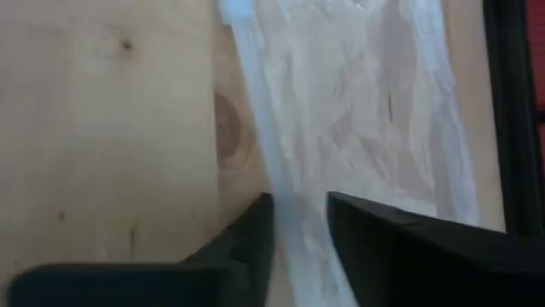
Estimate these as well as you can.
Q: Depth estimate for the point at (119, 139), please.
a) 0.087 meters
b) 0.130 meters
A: a)
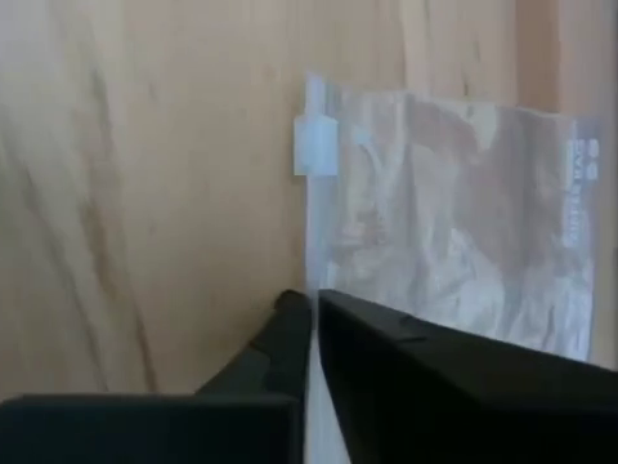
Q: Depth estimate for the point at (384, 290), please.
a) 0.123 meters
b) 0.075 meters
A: a)
